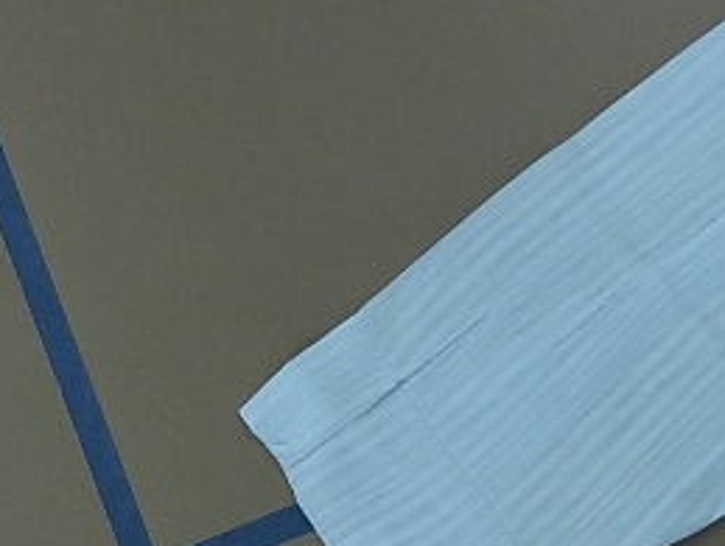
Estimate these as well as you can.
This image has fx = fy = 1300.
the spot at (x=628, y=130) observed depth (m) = 0.414
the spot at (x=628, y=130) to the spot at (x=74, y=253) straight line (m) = 0.181
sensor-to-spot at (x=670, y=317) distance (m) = 0.403
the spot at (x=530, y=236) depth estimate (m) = 0.411
